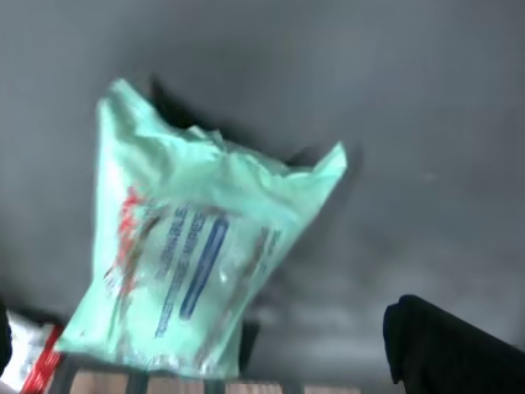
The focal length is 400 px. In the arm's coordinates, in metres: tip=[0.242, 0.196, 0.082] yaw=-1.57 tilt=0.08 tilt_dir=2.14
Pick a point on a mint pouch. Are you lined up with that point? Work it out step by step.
Mint pouch: at (206, 208)
Where the gripper would land: (208, 223)
Error right in the picture ≈ -0.001 m
Error up in the picture ≈ 0.004 m
Picture right, in the arm's axes = (cos(yaw), sin(yaw)) = (cos(-1.57), sin(-1.57)) = (0.001, -1.000)
Picture up, in the arm's axes = (-sin(yaw), cos(yaw)) = (1.000, 0.001)
Move = error right × picture right + error up × picture up = -0.001 × (0.001, -1.000) + 0.004 × (1.000, 0.001) = (0.004, 0.001) m
Target = tip + move = (0.242, 0.196) + (0.004, 0.001) = (0.246, 0.197) m
Length of the move = √(0.004² + 0.001²) = 0.004 m
Lined up (within 0.02 m)? 0.004 < 0.02, so yes
